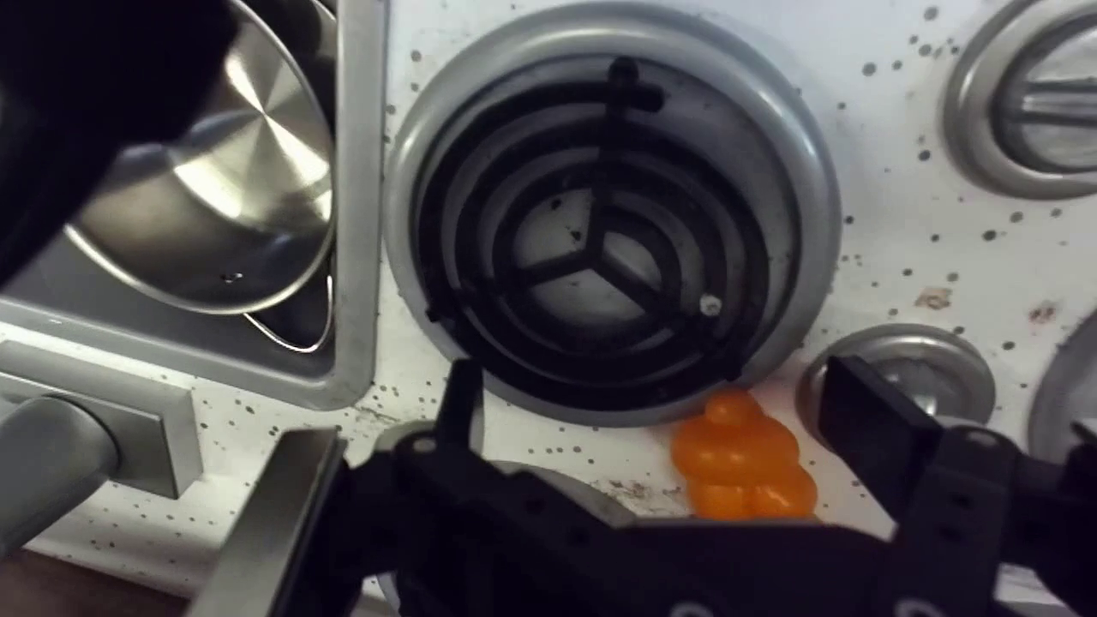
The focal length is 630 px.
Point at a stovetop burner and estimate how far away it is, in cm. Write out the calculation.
Location: (626, 362)
Edges: (530, 89), (641, 405)
Size in pixels = √((641 − 530)² + (405 − 89)²) = 335 px
True size ≈ 10.4 cm
Distance from the camera = focal length × true size / size in pixels = 630 × 10.4 / 335 = 19.6 cm
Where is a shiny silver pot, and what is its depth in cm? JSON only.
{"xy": [203, 224], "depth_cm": 23.4}
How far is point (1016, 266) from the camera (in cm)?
17.1
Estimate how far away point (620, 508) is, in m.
0.248
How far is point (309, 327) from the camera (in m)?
0.245
